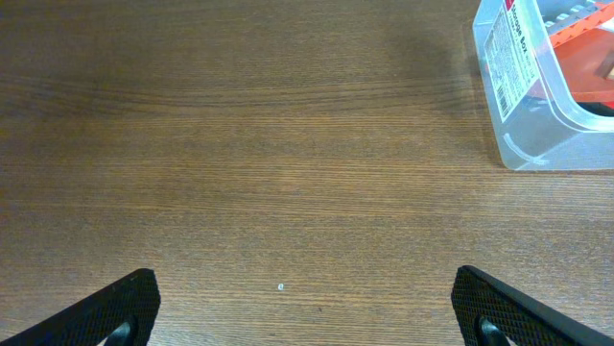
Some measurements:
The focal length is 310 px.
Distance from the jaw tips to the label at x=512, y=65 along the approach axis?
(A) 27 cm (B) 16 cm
(B)
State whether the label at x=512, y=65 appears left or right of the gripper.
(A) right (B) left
(A)
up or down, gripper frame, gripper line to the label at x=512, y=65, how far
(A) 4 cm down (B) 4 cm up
(B)
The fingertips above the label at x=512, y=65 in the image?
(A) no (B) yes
(A)
